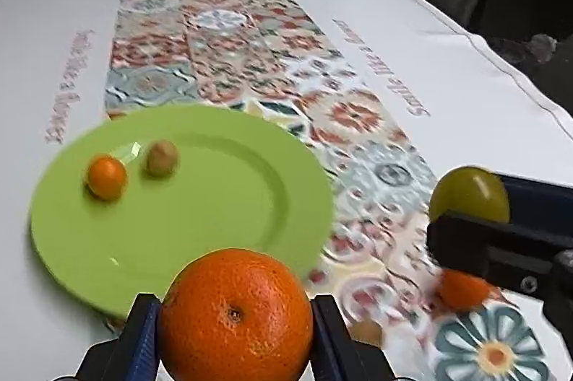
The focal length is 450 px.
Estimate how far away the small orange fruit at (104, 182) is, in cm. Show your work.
Physical size ≈ 3.3 cm
Opposite edges: (99, 200), (113, 157)
Size in pixels = √((113 - 99)² + (200 - 157)²) = 45 px
Depth = focal length · physical size / size in pixels = 450 · 3.3 / 45 = 33.0 cm
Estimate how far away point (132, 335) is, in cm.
9.7
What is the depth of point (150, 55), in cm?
52.2
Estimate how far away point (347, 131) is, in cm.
41.3
